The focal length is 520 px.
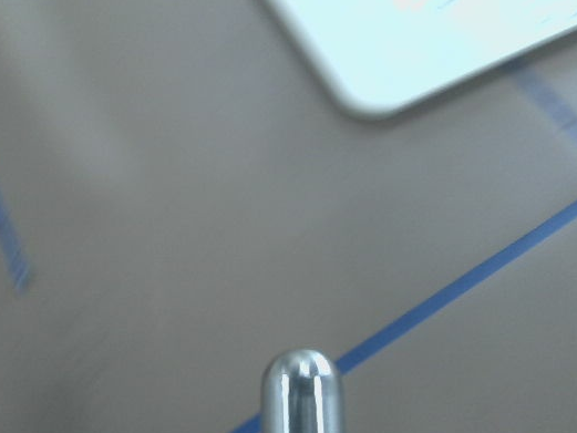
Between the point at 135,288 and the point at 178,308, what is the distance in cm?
3.4

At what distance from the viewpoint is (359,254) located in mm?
379

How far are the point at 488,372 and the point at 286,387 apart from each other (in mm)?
239

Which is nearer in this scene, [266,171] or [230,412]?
[230,412]

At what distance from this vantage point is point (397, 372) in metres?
0.336

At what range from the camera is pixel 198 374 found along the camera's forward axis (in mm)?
324

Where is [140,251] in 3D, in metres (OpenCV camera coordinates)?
(-0.106, 0.025, 0.364)

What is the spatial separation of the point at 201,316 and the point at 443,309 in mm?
168

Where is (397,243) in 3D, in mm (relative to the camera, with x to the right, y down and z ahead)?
(81, 20, 386)

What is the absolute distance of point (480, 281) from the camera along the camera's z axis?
37.5 cm

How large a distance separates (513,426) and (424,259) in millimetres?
123

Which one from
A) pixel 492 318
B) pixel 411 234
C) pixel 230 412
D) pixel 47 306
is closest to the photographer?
pixel 230 412

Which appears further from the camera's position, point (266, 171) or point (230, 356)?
point (266, 171)

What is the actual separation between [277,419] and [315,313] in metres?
0.206

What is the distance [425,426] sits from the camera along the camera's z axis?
320mm

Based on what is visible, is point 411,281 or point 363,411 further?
point 411,281

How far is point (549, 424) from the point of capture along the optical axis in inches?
12.92

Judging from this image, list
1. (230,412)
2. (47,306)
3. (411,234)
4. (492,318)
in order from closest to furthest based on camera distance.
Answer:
(230,412)
(47,306)
(492,318)
(411,234)

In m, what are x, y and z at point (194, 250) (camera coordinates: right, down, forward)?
(-0.068, 0.025, 0.368)

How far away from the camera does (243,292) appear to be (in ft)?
1.166

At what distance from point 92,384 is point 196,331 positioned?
0.237ft

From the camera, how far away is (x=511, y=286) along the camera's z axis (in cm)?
37.6

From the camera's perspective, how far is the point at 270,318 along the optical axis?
1.142 feet
